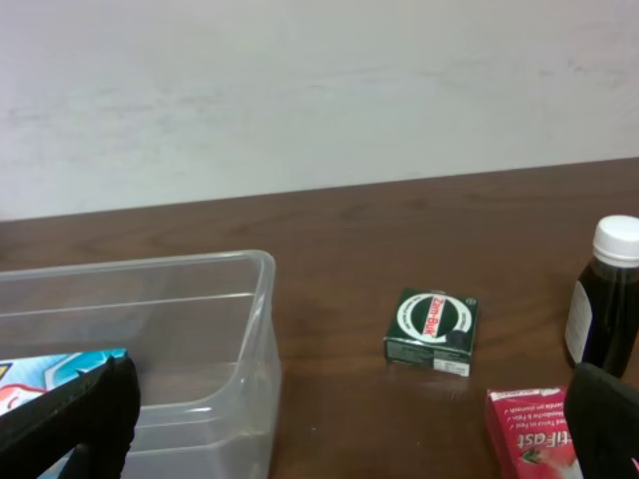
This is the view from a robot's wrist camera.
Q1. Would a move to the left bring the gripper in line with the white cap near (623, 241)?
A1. no

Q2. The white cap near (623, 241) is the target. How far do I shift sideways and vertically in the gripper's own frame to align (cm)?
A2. It's 15.6 cm right and 3.3 cm down in the gripper's frame.

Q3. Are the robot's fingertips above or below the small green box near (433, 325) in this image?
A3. The robot's fingertips appear below the small green box near (433, 325) in the image.

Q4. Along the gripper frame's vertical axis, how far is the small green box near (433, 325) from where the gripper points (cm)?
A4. It's 12.1 cm down in the gripper's frame.

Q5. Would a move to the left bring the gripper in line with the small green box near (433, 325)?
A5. no

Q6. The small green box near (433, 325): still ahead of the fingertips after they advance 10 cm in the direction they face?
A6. yes

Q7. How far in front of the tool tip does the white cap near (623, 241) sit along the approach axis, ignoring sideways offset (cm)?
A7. It's 15.3 cm.

